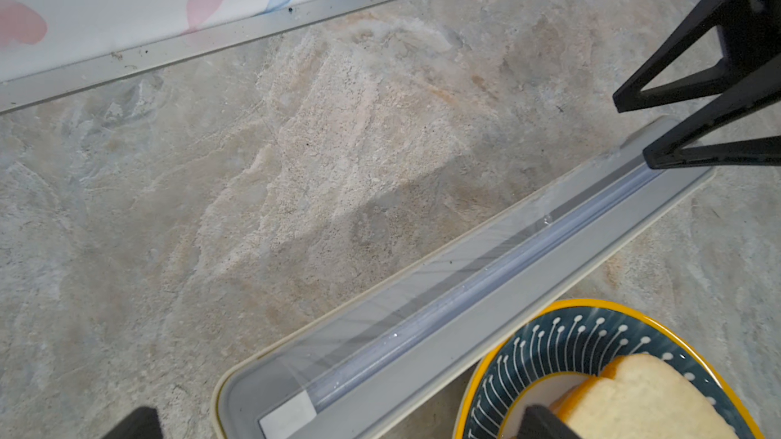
Query: Is the plate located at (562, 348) on the gripper's right or left side?
Result: Right
Query: How far forward is the plate, measured from the fingertips along where the gripper points, in centimeters?
Result: 11.1cm
